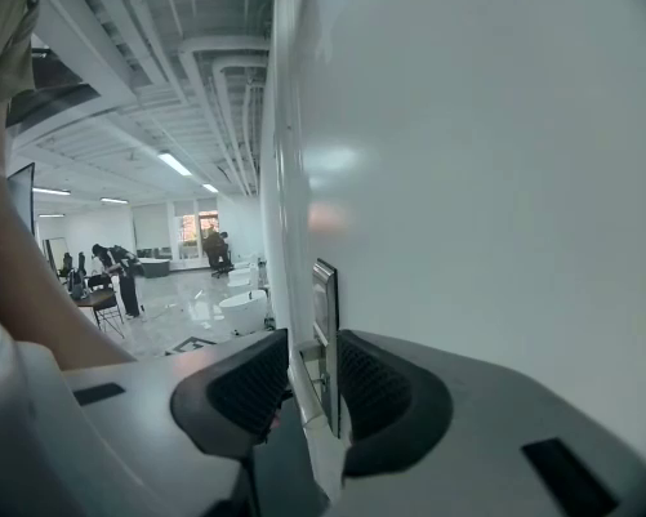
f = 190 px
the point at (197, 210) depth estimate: 147.9 in
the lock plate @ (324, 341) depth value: 10.7 in
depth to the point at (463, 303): 3.1 in
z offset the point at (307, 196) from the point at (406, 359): 9.3 in
